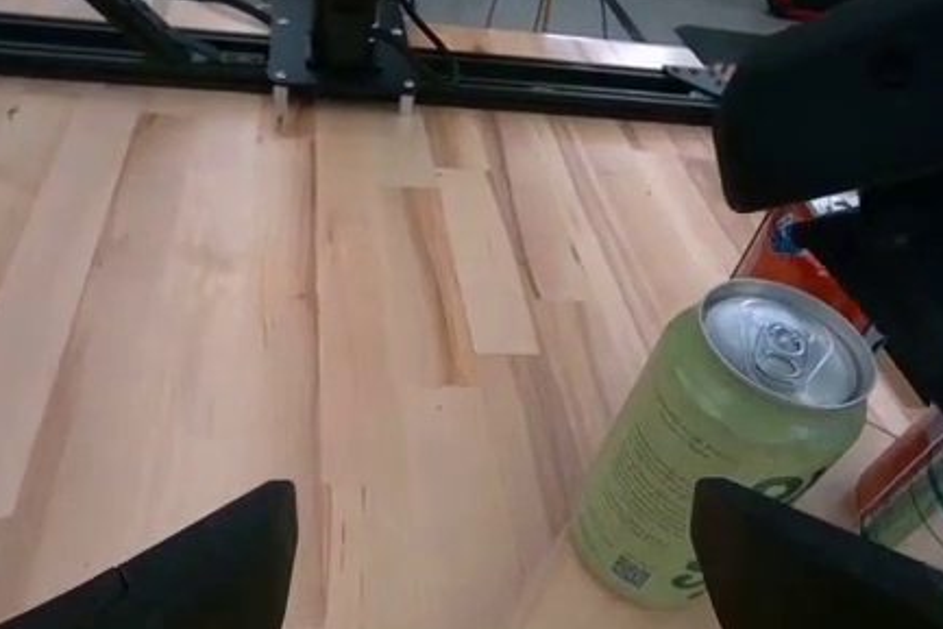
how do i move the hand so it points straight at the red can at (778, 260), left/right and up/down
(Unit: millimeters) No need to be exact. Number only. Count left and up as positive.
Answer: -125, +4
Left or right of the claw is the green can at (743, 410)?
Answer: right
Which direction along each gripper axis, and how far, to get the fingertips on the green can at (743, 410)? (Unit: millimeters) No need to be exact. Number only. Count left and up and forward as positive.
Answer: -76, -22, +89
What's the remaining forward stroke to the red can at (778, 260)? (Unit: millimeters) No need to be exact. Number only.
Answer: 184
